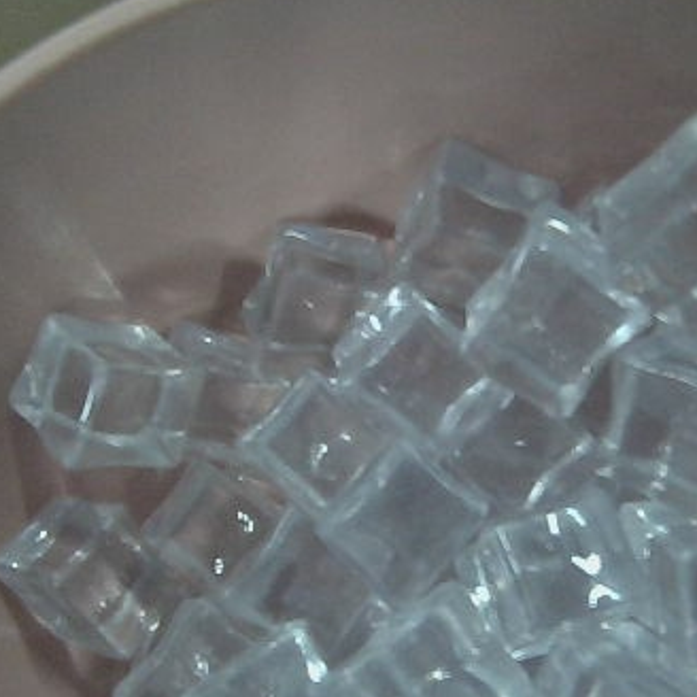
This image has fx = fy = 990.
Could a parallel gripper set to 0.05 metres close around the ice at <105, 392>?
yes
